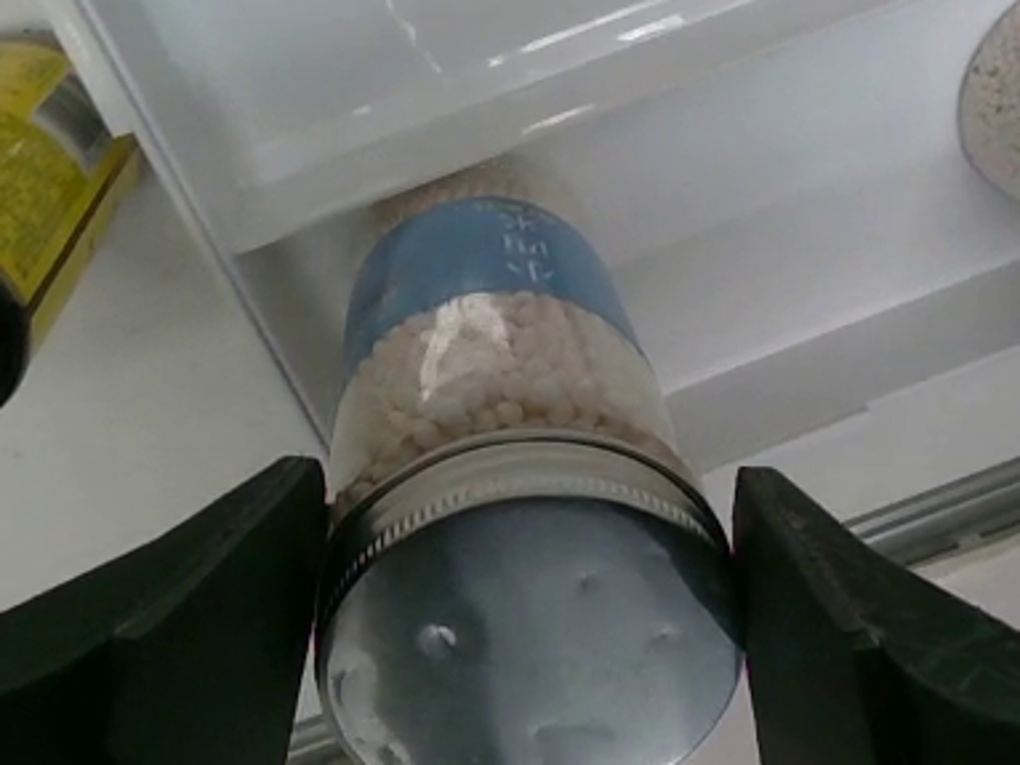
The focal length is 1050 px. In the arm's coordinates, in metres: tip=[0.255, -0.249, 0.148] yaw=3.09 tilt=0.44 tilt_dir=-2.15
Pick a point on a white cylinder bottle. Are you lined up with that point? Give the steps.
White cylinder bottle: pixel (507, 347)
Spot straight below the gripper: (528, 487)
Offset right in the picture ≈ 0.000 m
Offset up in the picture ≈ 0.013 m
Picture right, in the arm's axes = (cos(yaw), sin(yaw)) = (cos(3.09), sin(3.09)) = (-0.999, 0.052)
Picture up, in the arm's axes = (-sin(yaw), cos(yaw)) = (-0.052, -0.999)
Move = offset right × picture right + offset up × picture up = 0.000 × (-0.999, 0.052) + 0.013 × (-0.052, -0.999) = (-0.001, -0.013) m
Target = tip + move = (0.255, -0.249) + (-0.001, -0.013) = (0.254, -0.262) m
Length of the move = √((-0.001)² + (-0.013)²) = 0.013 m
Lined up (within 0.02 m)? 0.013 < 0.02, so yes
